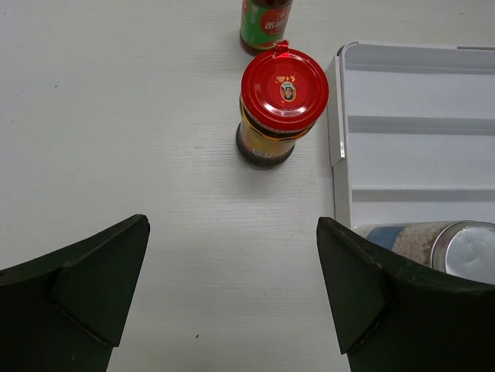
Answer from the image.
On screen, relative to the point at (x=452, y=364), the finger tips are higher.
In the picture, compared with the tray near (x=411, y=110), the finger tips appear lower.
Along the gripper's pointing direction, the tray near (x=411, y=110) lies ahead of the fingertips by 0.224 meters.
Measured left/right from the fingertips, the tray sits 0.210 meters to the right.
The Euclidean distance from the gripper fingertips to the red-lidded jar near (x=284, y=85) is 0.123 meters.
